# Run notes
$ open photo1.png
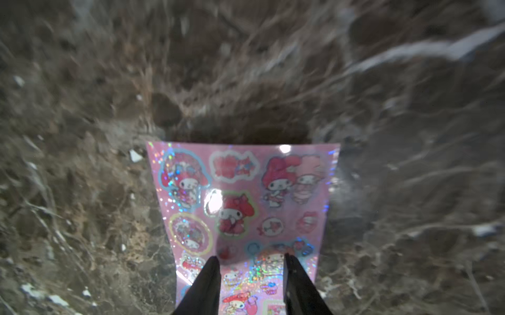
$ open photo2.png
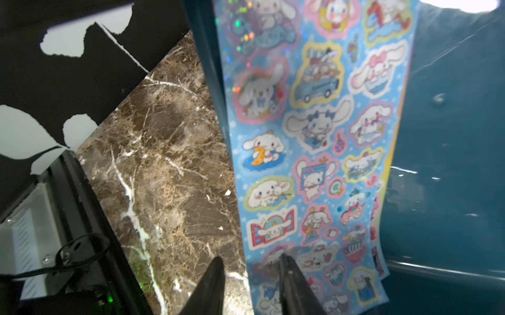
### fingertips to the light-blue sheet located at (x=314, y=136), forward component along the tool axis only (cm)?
0.9

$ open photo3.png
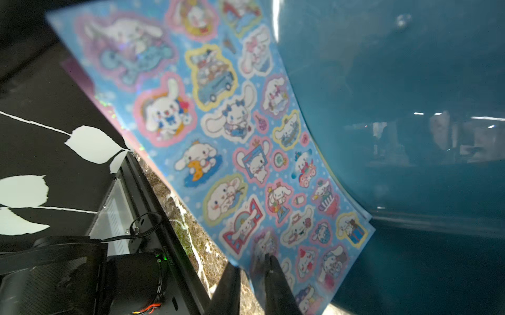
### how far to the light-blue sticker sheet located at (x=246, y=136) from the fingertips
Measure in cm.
6.3

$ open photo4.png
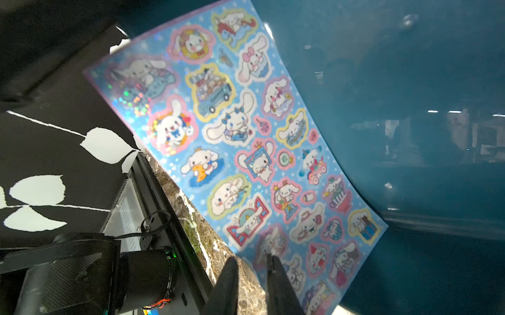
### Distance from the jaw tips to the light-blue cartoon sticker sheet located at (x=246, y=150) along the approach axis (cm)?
3.0

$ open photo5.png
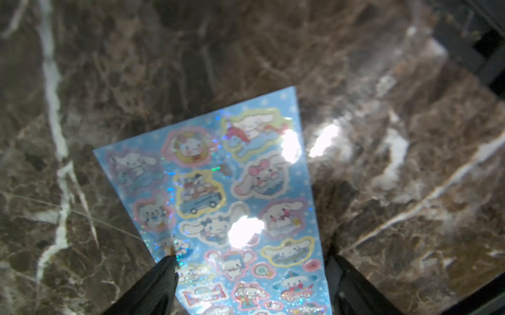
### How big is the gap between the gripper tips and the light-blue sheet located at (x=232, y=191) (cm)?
4.2

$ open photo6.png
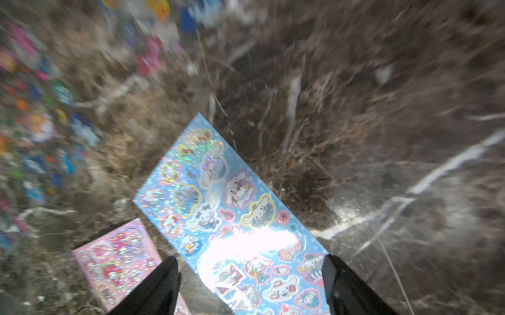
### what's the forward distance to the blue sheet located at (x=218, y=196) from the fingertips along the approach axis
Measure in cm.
3.9

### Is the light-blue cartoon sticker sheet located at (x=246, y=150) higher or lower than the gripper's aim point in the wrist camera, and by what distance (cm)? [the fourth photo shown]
up by 4.8

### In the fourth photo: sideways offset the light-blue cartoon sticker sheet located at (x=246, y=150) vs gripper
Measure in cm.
left by 0.3

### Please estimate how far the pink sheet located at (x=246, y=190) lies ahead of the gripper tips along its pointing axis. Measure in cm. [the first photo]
1.2

